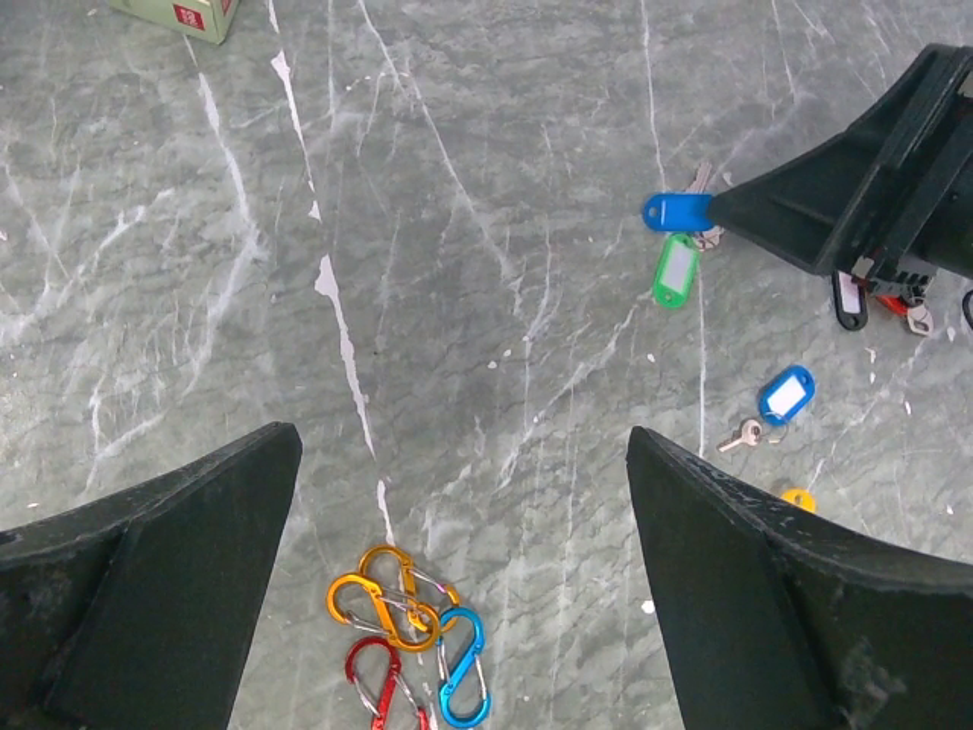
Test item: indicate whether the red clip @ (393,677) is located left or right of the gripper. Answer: left
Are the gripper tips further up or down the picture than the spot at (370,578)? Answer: Up
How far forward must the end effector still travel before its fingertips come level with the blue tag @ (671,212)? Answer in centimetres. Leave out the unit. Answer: 21.6
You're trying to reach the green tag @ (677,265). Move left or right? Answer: right
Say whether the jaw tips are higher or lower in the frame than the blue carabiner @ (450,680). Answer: Higher
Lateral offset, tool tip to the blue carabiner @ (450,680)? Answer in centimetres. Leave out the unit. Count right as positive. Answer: -1.6
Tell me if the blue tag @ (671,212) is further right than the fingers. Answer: Yes
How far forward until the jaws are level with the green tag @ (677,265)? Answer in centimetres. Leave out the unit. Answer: 19.3
